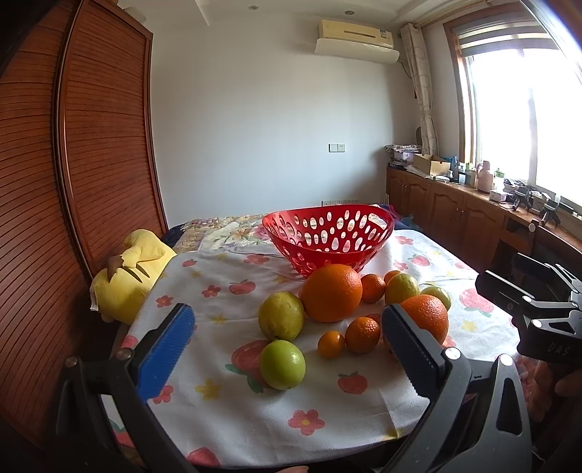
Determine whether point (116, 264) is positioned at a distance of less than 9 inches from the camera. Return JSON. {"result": false}
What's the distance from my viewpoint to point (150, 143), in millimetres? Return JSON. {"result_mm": 1030}
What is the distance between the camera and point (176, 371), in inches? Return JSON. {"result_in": 8.7}
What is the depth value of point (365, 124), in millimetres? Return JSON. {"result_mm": 1985}
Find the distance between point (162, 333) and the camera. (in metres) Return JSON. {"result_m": 0.077}
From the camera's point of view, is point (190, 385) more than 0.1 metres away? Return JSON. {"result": true}
